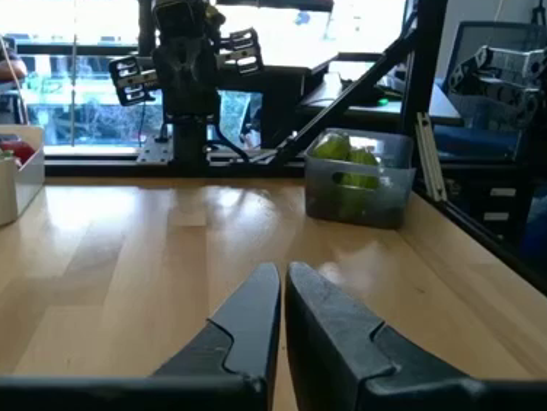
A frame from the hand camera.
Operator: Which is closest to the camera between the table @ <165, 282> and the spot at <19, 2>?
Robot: table @ <165, 282>
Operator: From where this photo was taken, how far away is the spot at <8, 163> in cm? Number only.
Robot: 52.9
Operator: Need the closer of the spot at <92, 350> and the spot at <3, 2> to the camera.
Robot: spot at <92, 350>
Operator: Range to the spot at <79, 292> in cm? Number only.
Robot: 43.1
